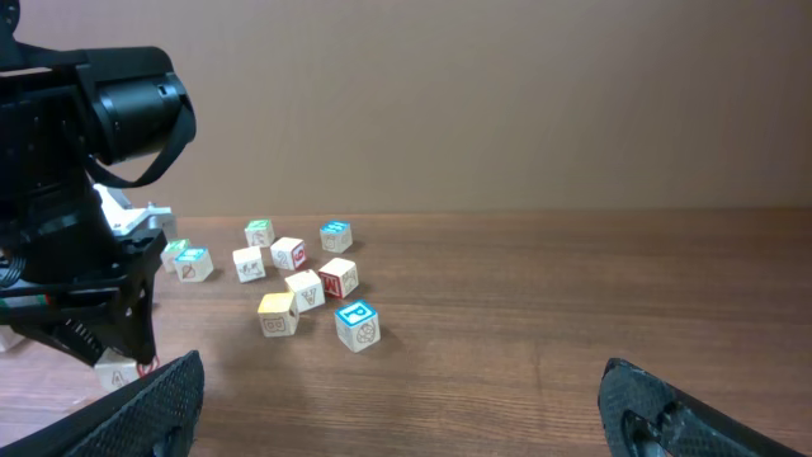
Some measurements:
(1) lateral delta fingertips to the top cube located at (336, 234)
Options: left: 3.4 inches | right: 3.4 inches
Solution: left: 3.4 inches
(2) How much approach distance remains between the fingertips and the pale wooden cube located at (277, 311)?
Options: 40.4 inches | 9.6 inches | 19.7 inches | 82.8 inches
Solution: 9.6 inches
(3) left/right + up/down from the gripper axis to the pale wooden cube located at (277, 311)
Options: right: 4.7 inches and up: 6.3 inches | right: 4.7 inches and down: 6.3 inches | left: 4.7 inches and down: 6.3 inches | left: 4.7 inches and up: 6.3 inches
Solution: left: 4.7 inches and down: 6.3 inches
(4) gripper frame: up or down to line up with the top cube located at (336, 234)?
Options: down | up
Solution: down
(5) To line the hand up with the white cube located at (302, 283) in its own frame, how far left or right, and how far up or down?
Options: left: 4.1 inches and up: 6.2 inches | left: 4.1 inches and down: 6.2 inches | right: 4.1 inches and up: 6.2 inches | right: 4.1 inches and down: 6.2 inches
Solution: left: 4.1 inches and down: 6.2 inches
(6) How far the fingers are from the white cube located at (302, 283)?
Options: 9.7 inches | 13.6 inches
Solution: 13.6 inches
